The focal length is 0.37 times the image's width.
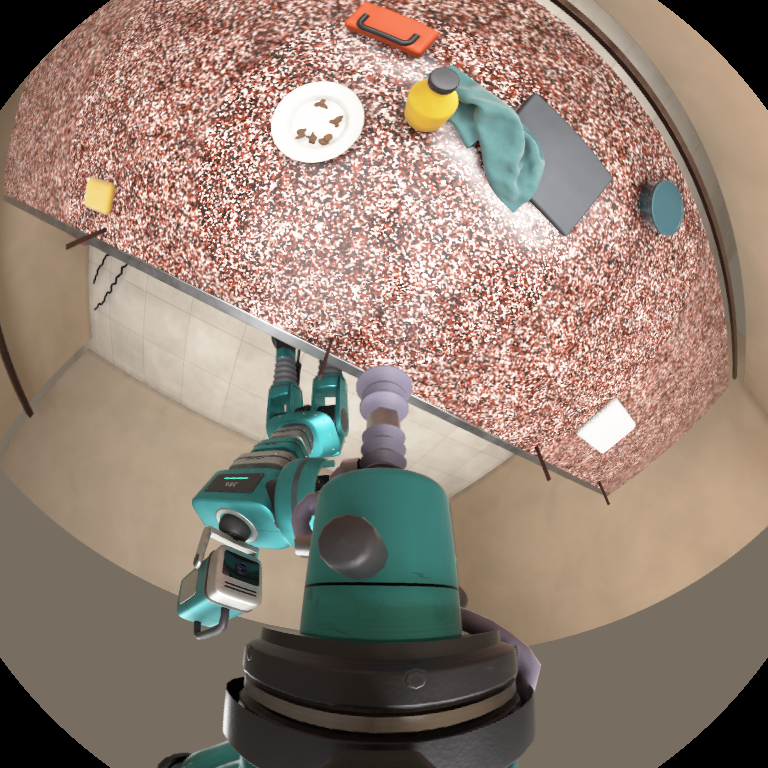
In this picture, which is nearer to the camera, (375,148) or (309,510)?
(309,510)

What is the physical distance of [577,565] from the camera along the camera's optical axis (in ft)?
4.171

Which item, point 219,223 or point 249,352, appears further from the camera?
point 249,352

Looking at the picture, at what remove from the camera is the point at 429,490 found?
0.226 ft

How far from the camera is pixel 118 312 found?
140.2 cm

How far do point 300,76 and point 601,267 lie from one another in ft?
2.215

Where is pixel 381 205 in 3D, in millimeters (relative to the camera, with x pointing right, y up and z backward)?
(-4, 297, -410)

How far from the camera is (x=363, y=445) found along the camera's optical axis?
0.096 m

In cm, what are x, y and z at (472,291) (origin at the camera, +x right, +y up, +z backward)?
(16.9, 17.6, -50.5)

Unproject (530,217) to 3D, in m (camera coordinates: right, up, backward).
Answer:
(0.264, 0.300, -0.403)

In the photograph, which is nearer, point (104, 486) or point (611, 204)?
point (611, 204)

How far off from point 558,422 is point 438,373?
0.435 metres

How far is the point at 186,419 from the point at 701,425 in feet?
11.842

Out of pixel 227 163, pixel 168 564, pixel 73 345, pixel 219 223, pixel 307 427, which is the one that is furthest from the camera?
pixel 73 345

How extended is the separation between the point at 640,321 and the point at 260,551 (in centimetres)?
228.2

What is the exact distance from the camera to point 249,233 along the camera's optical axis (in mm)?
431

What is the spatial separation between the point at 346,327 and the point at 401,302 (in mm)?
121

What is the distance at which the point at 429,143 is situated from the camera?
0.337 m

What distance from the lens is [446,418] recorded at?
71.6 cm

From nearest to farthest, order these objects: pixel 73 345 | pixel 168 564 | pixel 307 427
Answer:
pixel 307 427
pixel 168 564
pixel 73 345

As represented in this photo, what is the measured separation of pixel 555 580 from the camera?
1.342 meters

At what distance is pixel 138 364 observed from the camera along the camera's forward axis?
170.3 cm

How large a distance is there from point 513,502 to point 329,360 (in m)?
2.112
